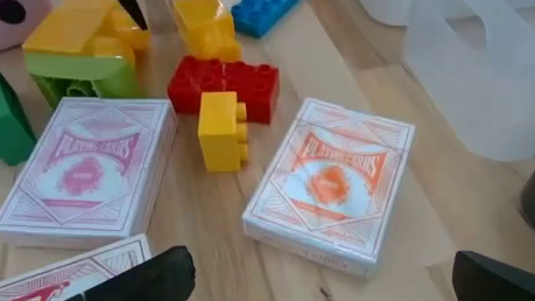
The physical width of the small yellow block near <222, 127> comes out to 1 inch.
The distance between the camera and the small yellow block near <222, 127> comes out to 8 inches.
